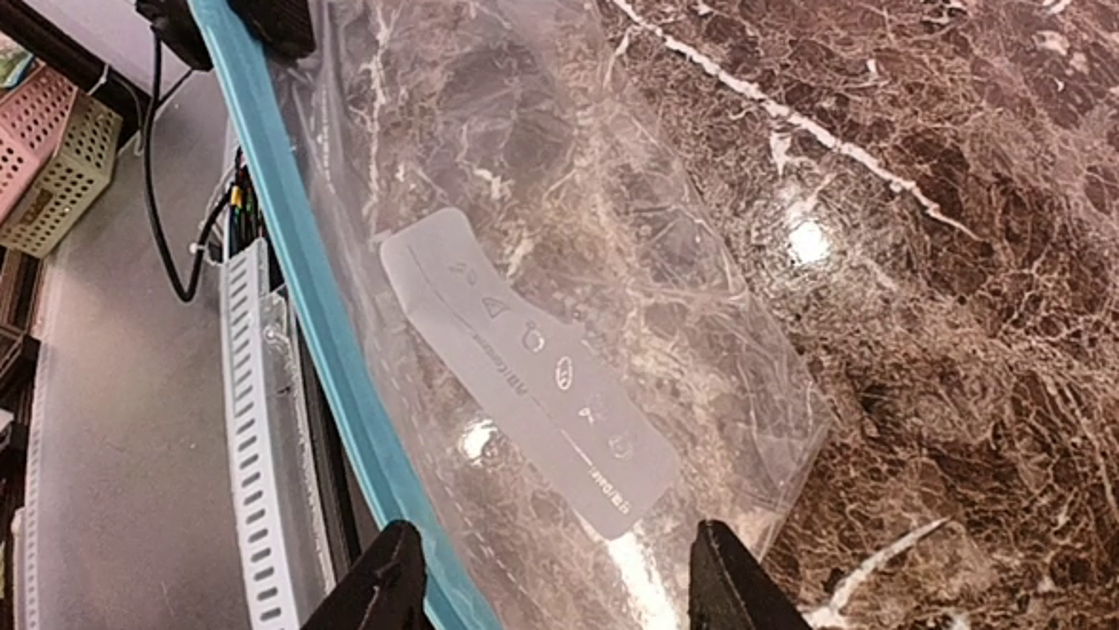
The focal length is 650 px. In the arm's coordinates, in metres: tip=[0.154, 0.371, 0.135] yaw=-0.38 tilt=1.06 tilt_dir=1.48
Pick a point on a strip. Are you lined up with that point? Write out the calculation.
Strip: pixel (327, 317)
Spot straight below the gripper: (734, 555)
Gap right in the image ≈ -0.024 m
Gap up in the image ≈ 0.033 m
Image right, in the arm's axes = (cos(yaw), sin(yaw)) = (cos(-0.38), sin(-0.38)) = (0.929, -0.371)
Image up, in the arm's axes = (-sin(yaw), cos(yaw)) = (0.371, 0.929)
Move = gap right * image right + gap up * image up = -0.024 * (0.929, -0.371) + 0.033 * (0.371, 0.929) = (-0.010, 0.040) m
Goal = tip + move = (0.154, 0.371) + (-0.010, 0.040) = (0.144, 0.411) m
Length of the move = sqrt((-0.010)^2 + 0.040^2) = 0.041 m
Lined up (within 0.02 m)? 0.041 >= 0.02, so no
